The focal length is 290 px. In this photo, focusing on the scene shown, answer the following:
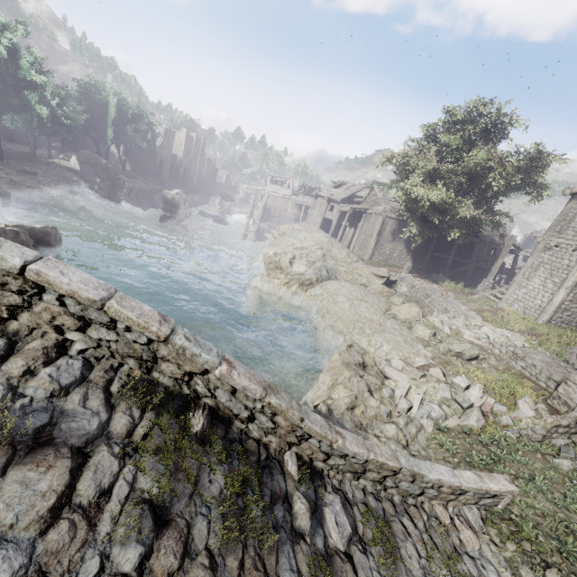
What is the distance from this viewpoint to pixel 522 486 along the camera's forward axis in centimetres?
609

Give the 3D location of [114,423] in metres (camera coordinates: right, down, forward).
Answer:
(-1.65, 1.28, 2.75)

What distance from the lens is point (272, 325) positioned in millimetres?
14883

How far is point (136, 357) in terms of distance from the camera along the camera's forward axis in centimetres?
329

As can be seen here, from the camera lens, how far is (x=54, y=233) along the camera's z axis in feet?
42.1

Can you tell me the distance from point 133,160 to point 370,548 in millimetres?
70076

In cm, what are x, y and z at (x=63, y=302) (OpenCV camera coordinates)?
(-229, 14, 294)

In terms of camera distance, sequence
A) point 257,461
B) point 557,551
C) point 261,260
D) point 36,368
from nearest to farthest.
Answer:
1. point 36,368
2. point 257,461
3. point 557,551
4. point 261,260

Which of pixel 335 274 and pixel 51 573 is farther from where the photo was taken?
pixel 335 274

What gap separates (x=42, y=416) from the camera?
2377 millimetres

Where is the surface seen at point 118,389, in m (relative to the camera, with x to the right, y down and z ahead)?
(-1.79, 1.07, 3.05)

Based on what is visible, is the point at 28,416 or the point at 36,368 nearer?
the point at 28,416

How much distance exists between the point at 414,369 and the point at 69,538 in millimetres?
9399

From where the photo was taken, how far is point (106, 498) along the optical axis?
2248mm

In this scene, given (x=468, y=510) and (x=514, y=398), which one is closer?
(x=468, y=510)

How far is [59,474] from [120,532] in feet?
2.06

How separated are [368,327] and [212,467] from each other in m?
9.34

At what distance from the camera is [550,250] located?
16.7 metres

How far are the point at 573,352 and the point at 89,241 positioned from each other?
1017 inches

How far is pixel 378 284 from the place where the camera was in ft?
54.0

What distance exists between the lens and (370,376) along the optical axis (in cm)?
897

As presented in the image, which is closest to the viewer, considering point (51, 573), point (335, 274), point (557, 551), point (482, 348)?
point (51, 573)

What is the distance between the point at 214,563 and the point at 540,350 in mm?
13922
